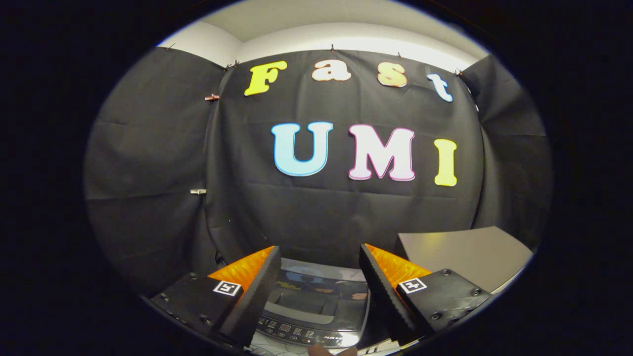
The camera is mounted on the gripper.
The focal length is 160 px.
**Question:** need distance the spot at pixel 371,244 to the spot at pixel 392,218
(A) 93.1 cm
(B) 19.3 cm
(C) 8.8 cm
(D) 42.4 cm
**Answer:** (B)

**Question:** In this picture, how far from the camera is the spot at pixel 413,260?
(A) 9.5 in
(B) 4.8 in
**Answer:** (A)

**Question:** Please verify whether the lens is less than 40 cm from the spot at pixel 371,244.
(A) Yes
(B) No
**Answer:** (B)

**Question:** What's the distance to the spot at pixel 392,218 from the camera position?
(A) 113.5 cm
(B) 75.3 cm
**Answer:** (B)

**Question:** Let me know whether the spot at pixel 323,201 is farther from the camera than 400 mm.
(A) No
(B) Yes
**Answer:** (B)

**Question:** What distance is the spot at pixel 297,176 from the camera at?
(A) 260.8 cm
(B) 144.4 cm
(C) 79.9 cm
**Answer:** (C)

